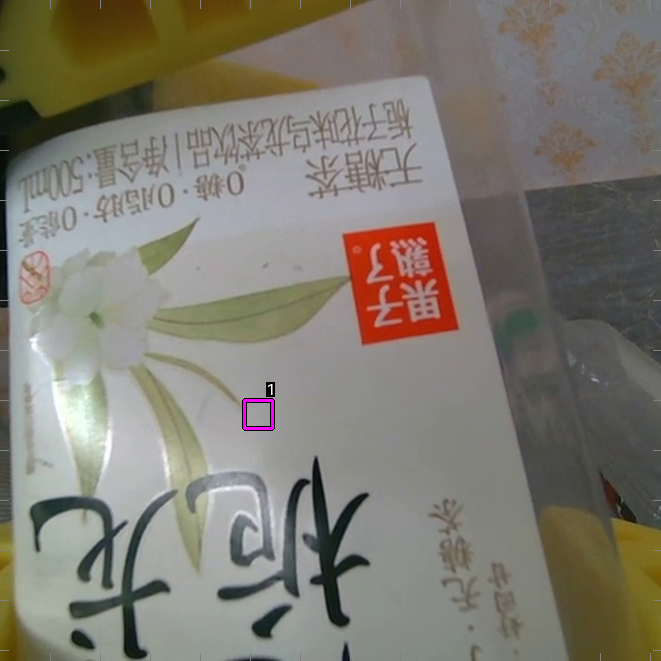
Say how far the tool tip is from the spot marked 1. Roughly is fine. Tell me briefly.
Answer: My estimate: 5 cm.
